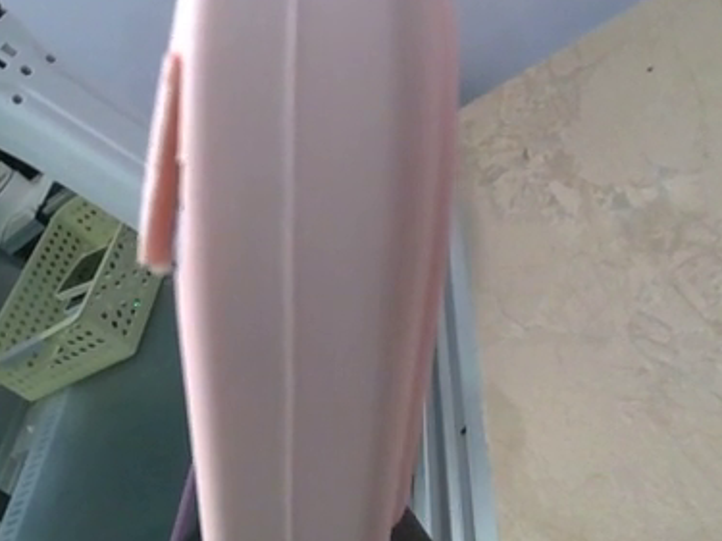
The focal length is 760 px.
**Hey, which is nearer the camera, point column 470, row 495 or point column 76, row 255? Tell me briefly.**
It looks like point column 470, row 495 is nearer.

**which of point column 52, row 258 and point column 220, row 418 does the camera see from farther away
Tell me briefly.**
It's point column 52, row 258.

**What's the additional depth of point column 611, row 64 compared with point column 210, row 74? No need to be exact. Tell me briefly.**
Around 56 cm deeper.

